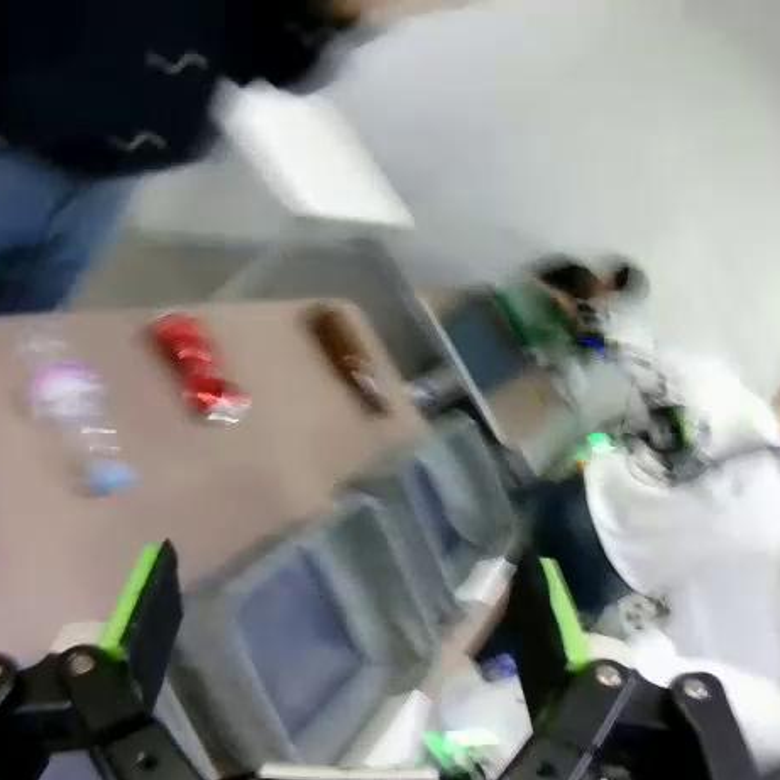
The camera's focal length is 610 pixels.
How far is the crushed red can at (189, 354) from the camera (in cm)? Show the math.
Physical size ≈ 14.6 cm
Edge pixels: (163, 314), (231, 421)
Apparent size = √((231 − 163)² + (421 − 314)²) = 127 px
Depth = focal length × physical size / apparent size = 610 × 14.6 / 127 = 70.1 cm
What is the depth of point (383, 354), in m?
1.118
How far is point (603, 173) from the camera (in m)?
2.580
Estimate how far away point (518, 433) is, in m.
1.750
